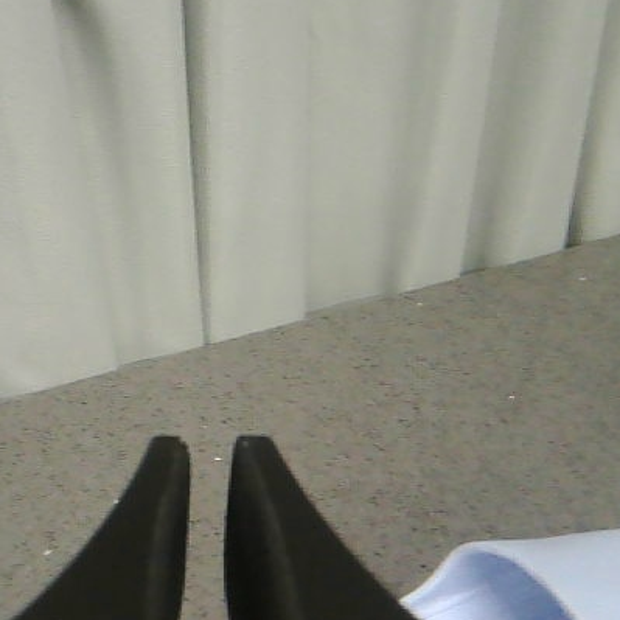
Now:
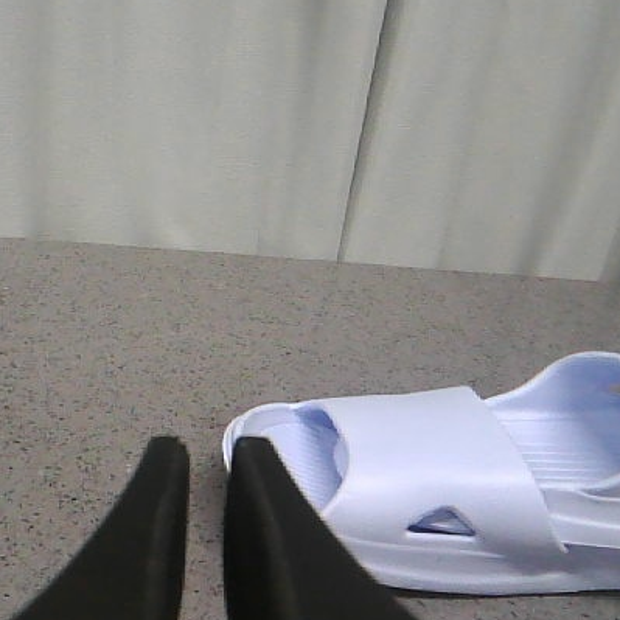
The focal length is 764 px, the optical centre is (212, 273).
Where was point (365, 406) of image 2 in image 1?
out of view
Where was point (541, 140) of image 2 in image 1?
[383, 167]
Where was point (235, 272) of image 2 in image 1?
[99, 407]
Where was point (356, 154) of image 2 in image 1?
[199, 238]
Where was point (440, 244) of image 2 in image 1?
[304, 292]
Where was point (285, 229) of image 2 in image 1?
[141, 329]
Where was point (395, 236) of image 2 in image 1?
[258, 301]
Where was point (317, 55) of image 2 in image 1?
[132, 156]
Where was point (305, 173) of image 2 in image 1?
[149, 272]
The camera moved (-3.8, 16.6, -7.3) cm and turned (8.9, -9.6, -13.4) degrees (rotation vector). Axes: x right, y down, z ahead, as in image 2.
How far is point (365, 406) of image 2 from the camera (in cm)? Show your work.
In image 1: out of view, so can't triangulate
Estimated depth ≈ 35.6 cm
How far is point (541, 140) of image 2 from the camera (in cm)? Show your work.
In image 1: (383, 167)
Lens distortion: small
Without the rotation = (383, 167) rotated by (-8.9, 9.6, 13.4) degrees = (529, 343)
Parallax in y = 343 − 140 = 203 px
Pixels from centre = 343 − 273 = 70 px
Depth = (focal length × move down − pixels from centre × move ahead) / parallax = (764 × 16.6 − 70 × (-7.3)) / 203 = (12682.4 − (-511)) / 203 = 13193.4 / 203 = 65.0 cm
